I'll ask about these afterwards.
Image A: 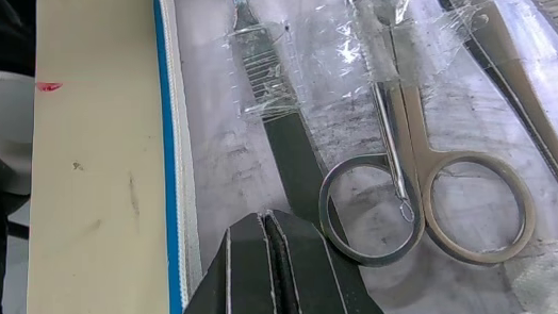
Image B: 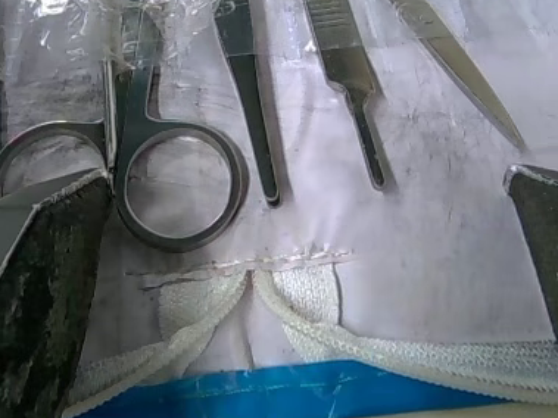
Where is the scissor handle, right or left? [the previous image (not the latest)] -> right
